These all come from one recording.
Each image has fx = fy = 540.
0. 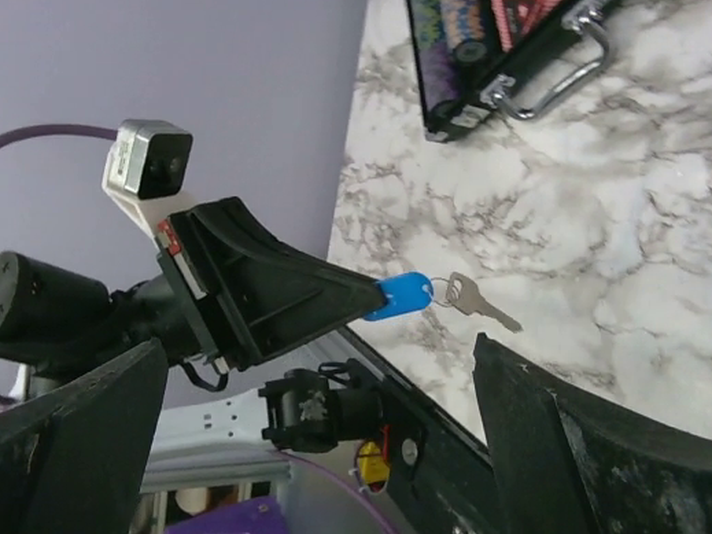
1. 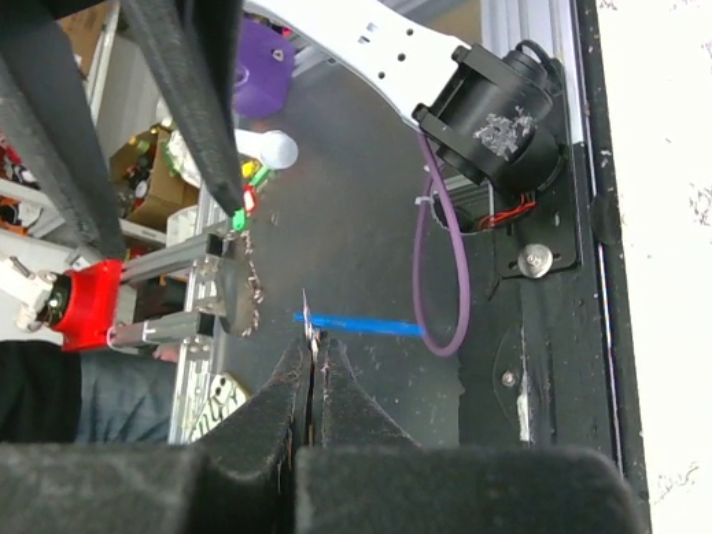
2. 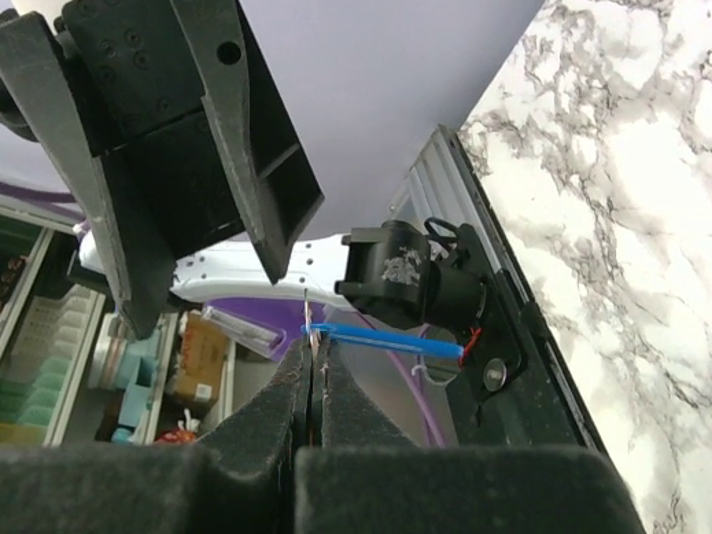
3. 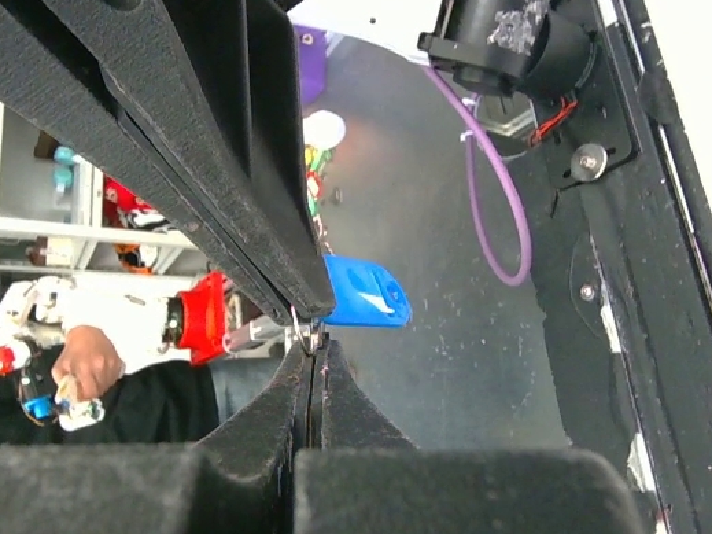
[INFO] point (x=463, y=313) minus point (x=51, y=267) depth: -151.6 cm.
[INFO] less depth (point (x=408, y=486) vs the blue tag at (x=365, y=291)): Point (x=408, y=486).
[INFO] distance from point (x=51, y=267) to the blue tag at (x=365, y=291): 223.2 cm.
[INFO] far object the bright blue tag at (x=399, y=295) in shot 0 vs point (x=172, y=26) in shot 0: Point (x=172, y=26) in shot 0.
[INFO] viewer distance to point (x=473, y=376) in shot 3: 51.3 cm.
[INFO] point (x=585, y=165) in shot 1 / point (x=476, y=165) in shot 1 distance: 13.5 cm.
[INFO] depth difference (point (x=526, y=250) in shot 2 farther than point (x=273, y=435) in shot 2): 43.4 cm.
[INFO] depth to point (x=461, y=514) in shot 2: 3.1 cm.
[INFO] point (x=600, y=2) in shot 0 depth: 38.0 cm.
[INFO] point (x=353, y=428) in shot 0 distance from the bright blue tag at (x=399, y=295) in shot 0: 37.3 cm.
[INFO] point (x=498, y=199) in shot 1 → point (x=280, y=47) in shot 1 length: 43.5 cm.
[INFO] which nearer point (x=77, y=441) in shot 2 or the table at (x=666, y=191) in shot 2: The table at (x=666, y=191) in shot 2.
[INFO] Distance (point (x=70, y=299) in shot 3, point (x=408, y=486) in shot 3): 99.1 cm.
